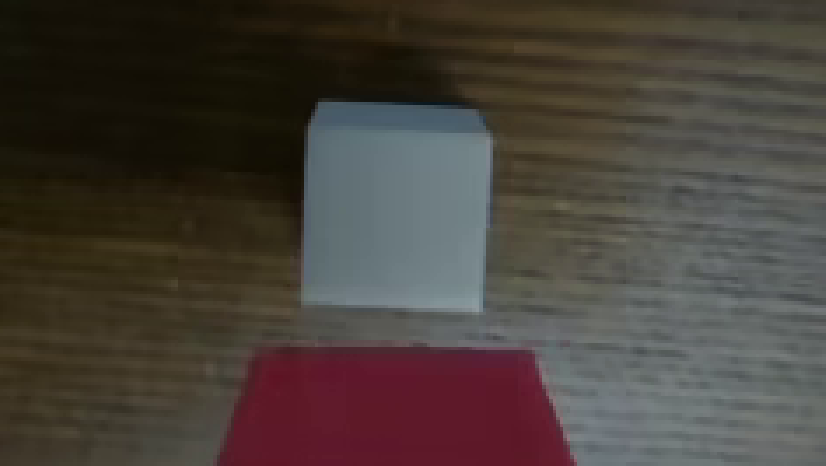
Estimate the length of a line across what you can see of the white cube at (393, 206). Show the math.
Actual size ≈ 2.7 cm
Edges: (306, 202), (491, 211)
Apparent size = √((491 − 306)² + (211 − 202)²) = 185 px
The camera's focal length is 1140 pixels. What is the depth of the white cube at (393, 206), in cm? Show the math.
Distance = focal length × actual size / apparent size = 1140 × 2.7 / 185 = 16.6 cm
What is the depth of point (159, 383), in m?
0.189
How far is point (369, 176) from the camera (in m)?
0.166
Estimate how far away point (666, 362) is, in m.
0.189
